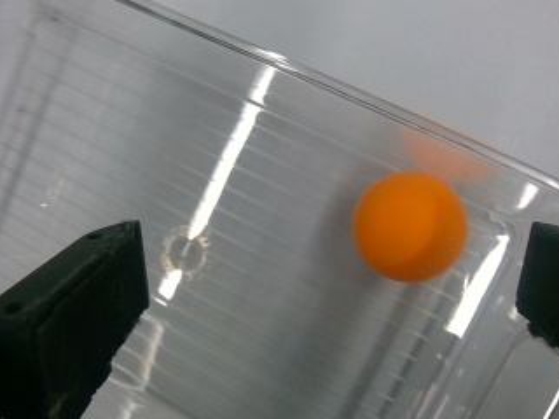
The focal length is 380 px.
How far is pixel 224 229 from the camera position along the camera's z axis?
7.14 inches

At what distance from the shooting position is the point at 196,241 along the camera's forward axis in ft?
0.606

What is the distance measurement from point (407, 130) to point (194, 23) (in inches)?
4.41

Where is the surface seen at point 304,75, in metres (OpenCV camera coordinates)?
(0.012, -0.061, 0.172)

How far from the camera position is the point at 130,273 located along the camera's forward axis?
8.1 centimetres

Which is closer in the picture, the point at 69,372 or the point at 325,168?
the point at 69,372

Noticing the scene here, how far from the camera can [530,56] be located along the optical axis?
15.1 cm

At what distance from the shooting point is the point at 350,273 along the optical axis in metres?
0.169

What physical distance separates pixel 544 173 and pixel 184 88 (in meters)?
0.164

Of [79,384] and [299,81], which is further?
[299,81]

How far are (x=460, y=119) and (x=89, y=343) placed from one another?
0.155m

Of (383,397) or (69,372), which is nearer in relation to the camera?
(69,372)

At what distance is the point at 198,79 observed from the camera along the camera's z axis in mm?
182

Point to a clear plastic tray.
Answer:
(191, 157)

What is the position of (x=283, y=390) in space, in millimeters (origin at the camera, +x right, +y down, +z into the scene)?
(2, 85, 178)

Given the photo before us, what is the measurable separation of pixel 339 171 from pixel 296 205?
0.025 m

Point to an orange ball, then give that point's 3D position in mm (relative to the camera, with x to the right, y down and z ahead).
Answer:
(409,226), at (43, 5, 122)

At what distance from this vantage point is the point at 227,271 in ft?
0.597

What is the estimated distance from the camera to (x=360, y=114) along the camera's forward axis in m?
0.167
